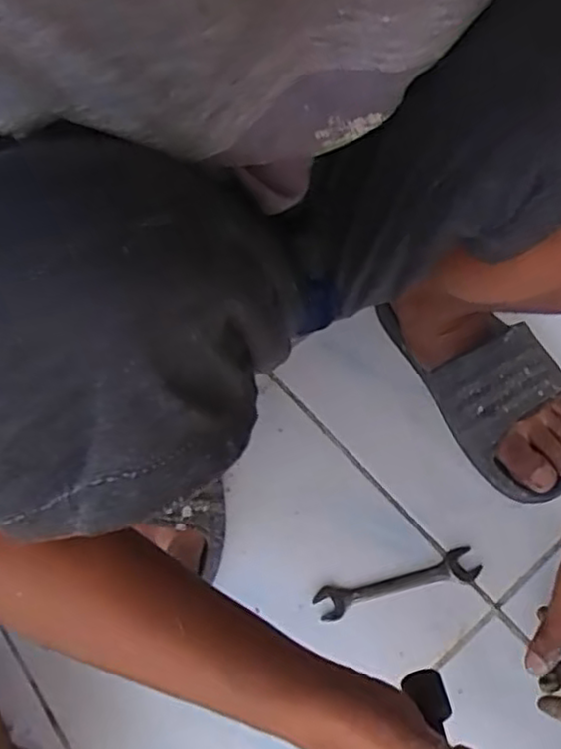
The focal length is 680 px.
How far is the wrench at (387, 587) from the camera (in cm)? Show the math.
Edges: (321, 615), (480, 572)
True span across the view ≈ 13.0 cm
Apparent span = √((480 − 321)² + (615 − 572)²) = 165 px
Distance = focal length × true span ÷ apparent span = 680 × 13.0 ÷ 165 = 53.6 cm
